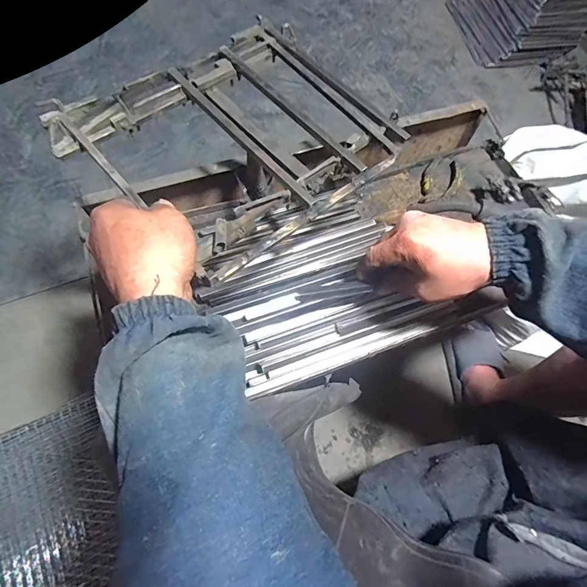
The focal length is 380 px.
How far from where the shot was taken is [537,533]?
374 mm

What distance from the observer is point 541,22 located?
3.828ft

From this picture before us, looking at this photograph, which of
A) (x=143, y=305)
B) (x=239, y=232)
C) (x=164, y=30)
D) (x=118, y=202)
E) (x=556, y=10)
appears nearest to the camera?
(x=143, y=305)

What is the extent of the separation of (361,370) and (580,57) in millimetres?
1326

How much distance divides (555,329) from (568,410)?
0.352 metres

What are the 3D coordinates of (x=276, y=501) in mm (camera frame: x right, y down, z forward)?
(-11, 128, 233)

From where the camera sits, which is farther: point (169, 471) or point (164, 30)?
point (164, 30)

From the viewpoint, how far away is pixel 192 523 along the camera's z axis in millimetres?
199

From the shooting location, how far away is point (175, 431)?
223 millimetres

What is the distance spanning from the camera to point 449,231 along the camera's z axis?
344mm

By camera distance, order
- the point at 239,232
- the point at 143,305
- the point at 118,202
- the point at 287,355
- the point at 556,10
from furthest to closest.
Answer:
the point at 556,10
the point at 287,355
the point at 239,232
the point at 118,202
the point at 143,305

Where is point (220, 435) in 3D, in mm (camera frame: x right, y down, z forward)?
(-44, 86, 228)

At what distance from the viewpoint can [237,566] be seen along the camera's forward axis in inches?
7.73

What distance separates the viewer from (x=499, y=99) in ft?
4.068

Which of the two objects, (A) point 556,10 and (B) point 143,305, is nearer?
(B) point 143,305

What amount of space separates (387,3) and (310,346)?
4.937ft

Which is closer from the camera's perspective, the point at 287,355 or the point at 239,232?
the point at 239,232

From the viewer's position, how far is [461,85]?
1.235 meters

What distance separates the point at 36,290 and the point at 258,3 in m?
1.228

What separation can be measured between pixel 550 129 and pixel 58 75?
138.2cm

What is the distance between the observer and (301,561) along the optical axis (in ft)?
0.723

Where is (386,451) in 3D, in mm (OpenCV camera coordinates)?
(191, 327, 783)

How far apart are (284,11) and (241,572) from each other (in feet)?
5.351
